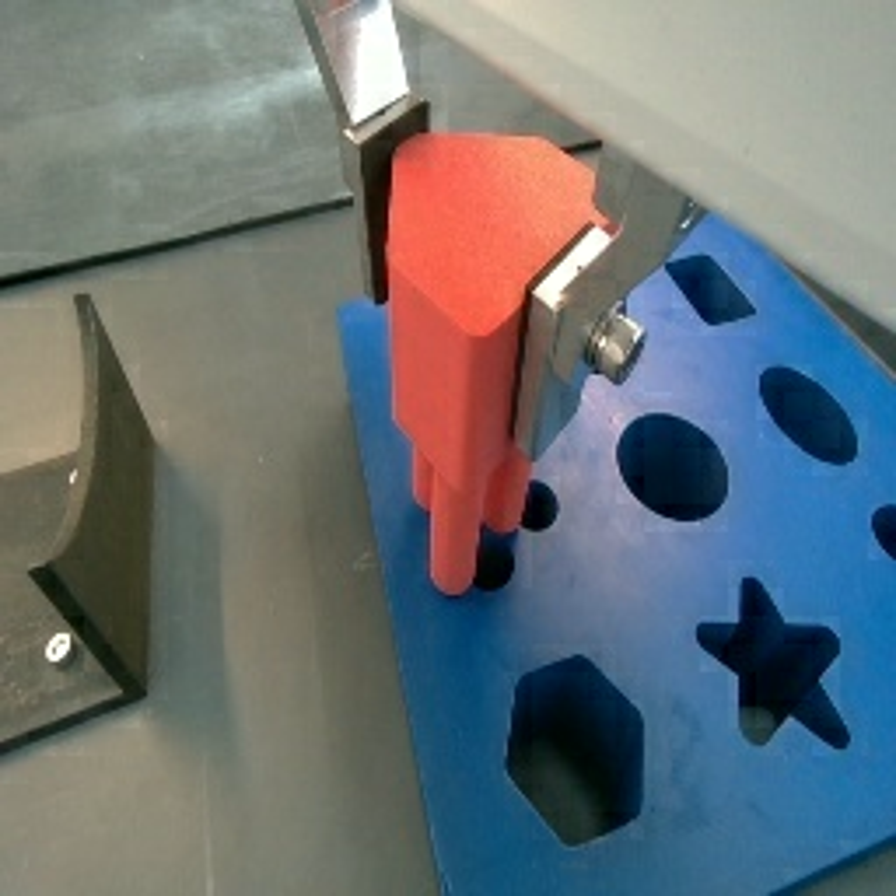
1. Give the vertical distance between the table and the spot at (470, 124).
2.4 cm
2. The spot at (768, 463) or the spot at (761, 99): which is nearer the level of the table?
the spot at (768, 463)
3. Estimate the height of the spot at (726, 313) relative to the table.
3.6 cm
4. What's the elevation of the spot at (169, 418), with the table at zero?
0.0 cm
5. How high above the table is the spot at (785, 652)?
3.7 cm
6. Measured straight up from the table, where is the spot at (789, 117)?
19.1 cm
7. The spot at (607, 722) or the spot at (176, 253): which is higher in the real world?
the spot at (607, 722)
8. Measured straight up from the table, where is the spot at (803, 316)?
5.0 cm
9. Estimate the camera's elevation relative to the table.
21.8 cm
